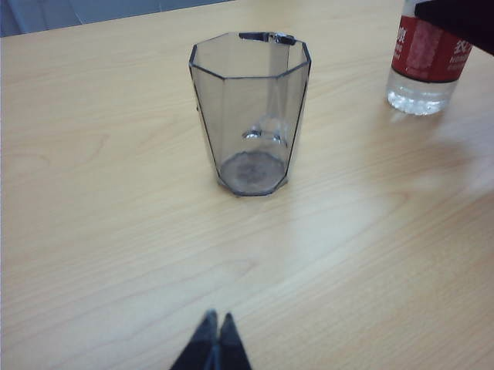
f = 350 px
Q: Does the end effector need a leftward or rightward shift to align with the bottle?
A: Right
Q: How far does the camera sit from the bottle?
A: Approximately 32.1 cm
